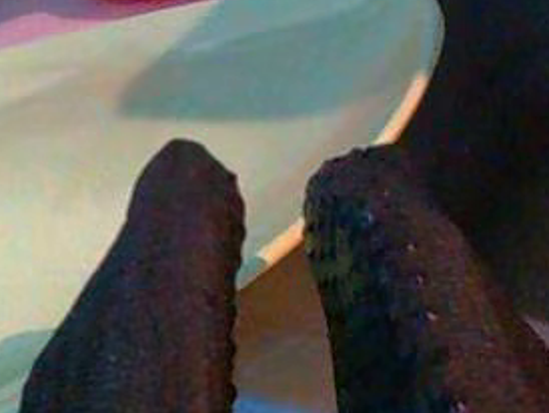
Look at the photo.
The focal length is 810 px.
measured depth of the surface at <111, 397>: 6.3 centimeters.
measured depth of the surface at <123, 239>: 8.3 centimeters.
measured depth of the surface at <155, 255>: 7.7 centimeters.
measured depth of the surface at <69, 131>: 24.9 centimeters.
measured depth of the surface at <445, 301>: 7.1 centimeters.
